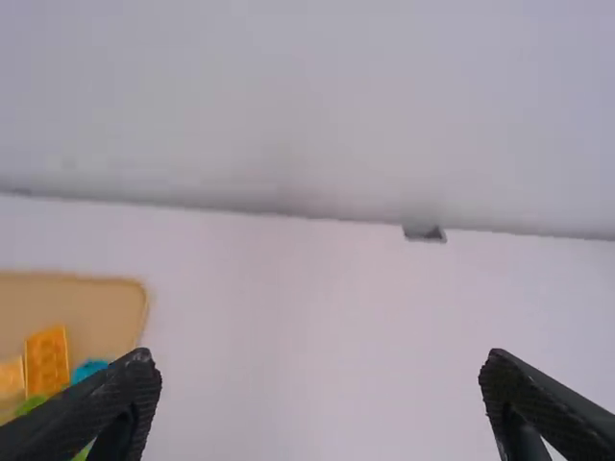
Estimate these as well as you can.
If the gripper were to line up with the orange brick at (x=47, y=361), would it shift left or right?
left
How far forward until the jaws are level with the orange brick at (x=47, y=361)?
18.0 cm
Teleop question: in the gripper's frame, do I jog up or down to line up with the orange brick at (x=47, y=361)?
down
